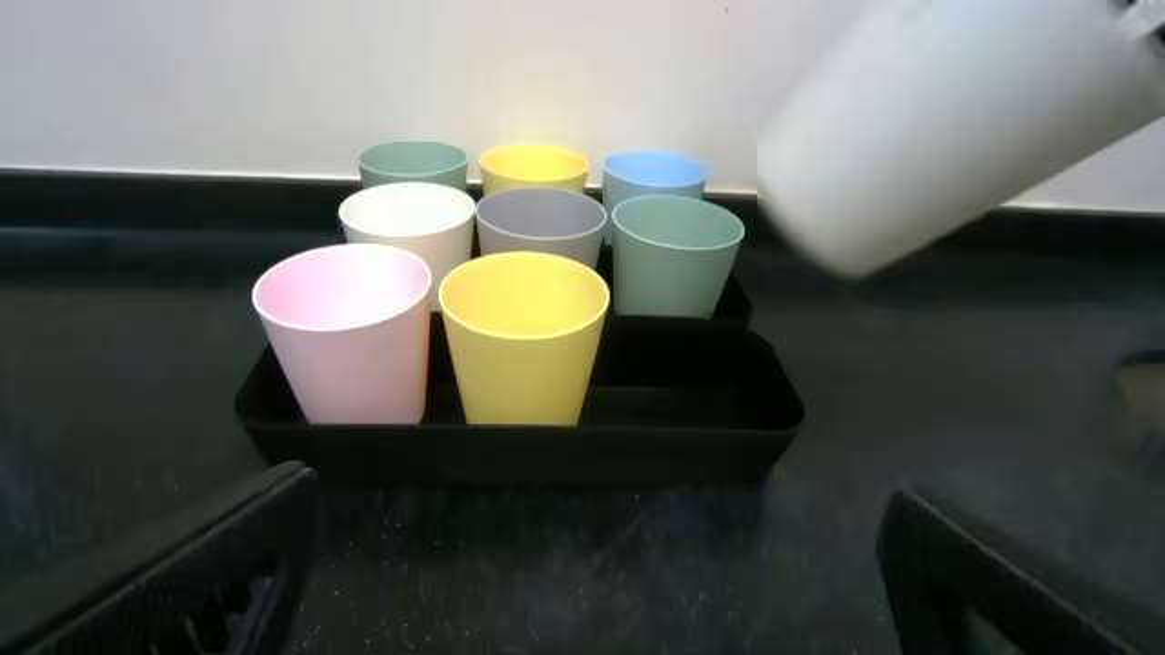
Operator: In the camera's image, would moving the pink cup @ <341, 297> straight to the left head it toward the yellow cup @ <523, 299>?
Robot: No
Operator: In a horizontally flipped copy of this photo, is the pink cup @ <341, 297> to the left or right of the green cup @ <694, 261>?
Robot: Right
